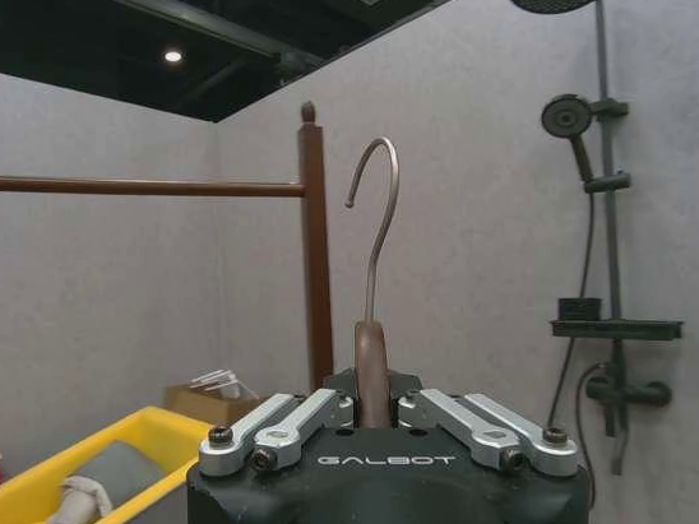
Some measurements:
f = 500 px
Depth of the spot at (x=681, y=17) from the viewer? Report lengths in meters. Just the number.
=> 1.21
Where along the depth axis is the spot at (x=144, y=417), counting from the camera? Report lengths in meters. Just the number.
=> 2.07
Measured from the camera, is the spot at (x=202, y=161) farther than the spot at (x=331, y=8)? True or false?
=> False
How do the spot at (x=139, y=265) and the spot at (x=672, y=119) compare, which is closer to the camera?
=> spot at (x=672, y=119)
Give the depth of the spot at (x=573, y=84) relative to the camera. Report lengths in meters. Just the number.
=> 1.39
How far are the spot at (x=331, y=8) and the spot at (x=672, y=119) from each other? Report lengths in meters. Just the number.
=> 3.86
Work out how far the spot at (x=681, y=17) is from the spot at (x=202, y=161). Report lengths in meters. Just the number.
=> 2.17
